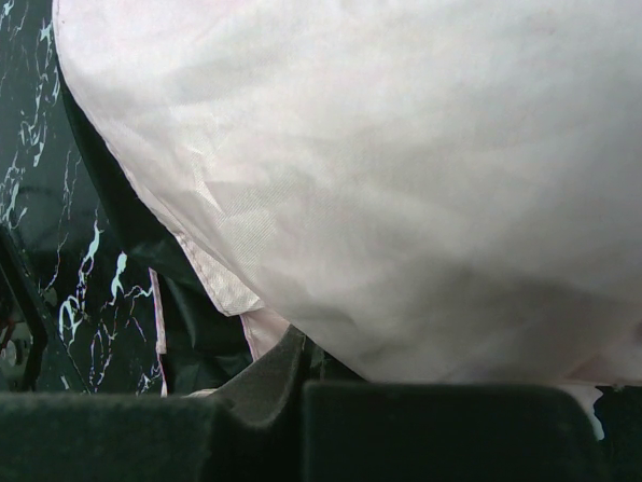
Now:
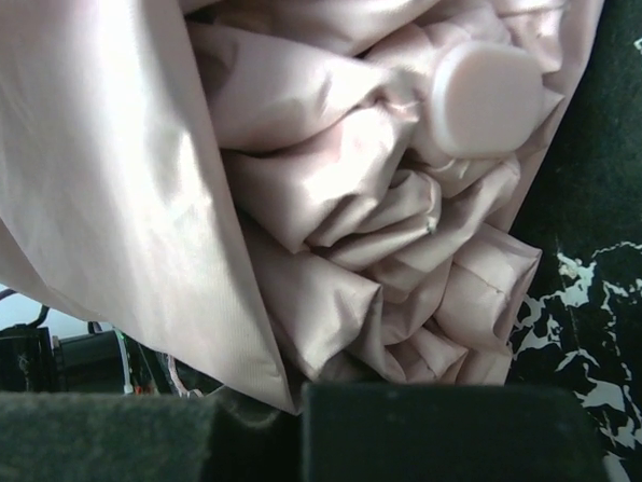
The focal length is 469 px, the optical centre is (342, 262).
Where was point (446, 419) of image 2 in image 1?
on the gripper
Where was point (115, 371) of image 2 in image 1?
out of view
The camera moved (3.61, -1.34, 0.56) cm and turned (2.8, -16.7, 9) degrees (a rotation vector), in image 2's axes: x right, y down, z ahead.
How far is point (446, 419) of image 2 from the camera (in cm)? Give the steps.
In image 1: it moves with the camera, so can't triangulate
Depth ≈ 3.2 cm
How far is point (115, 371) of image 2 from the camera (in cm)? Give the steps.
In image 1: out of view, so can't triangulate
Depth ≈ 41.0 cm
